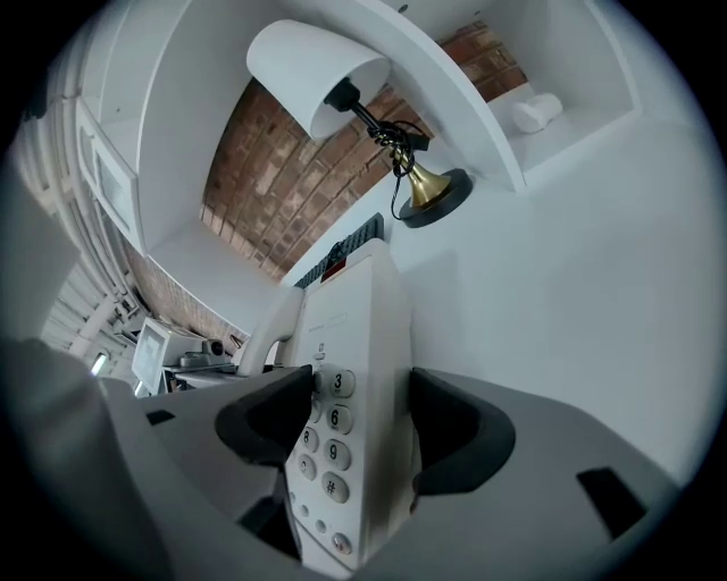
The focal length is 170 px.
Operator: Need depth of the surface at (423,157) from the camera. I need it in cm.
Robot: 30.0 centimetres.
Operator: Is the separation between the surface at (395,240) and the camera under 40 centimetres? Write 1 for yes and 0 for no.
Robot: 1
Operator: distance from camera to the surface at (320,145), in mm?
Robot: 373 millimetres.
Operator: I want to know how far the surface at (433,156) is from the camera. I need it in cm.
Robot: 28.6 centimetres.
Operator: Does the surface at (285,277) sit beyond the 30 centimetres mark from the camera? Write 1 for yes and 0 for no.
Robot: 1
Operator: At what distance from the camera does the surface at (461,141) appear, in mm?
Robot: 176 millimetres.
